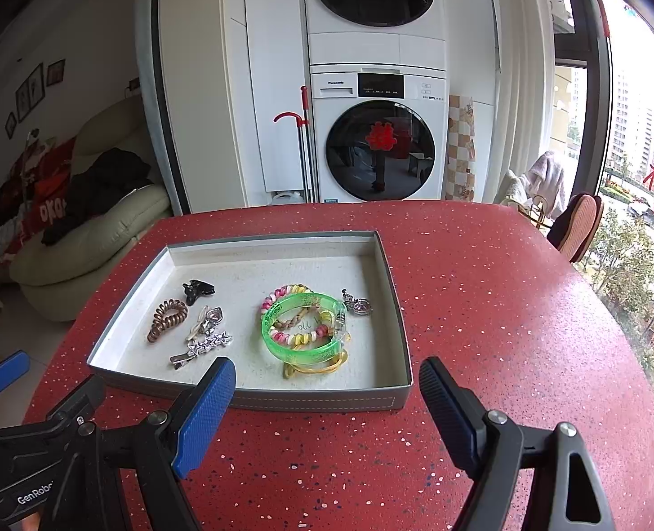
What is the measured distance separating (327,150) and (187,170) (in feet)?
1.978

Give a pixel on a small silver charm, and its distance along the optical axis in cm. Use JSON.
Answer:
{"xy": [357, 303], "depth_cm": 26.8}

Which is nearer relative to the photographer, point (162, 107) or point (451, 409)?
point (451, 409)

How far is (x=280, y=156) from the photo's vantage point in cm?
122.3

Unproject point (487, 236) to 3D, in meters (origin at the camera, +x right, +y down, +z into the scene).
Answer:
(0.254, -0.050, 0.384)

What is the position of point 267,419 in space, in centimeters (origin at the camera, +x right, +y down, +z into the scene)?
(-4.5, 11.5, 18.2)

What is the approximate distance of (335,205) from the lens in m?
0.493

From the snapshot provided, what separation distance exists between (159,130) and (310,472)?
1177 millimetres

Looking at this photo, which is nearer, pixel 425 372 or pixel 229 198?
pixel 425 372

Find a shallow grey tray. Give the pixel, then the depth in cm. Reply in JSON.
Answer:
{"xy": [325, 402], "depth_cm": 17.2}

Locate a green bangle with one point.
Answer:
[304, 330]

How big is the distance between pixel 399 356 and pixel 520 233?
36.5 centimetres

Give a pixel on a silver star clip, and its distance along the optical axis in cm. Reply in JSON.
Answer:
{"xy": [201, 349], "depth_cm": 22.8}

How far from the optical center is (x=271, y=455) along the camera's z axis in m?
0.158

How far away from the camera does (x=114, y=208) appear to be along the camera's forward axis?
0.817 meters

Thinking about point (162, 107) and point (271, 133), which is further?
point (271, 133)

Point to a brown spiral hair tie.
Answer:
(168, 319)

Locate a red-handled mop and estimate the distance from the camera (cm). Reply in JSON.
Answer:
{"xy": [304, 98], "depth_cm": 88.2}

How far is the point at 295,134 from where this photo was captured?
1.159 meters

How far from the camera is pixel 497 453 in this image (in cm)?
4.9

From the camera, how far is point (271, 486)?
5.44 inches

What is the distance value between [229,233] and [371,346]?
309mm

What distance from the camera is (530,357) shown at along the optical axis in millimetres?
203
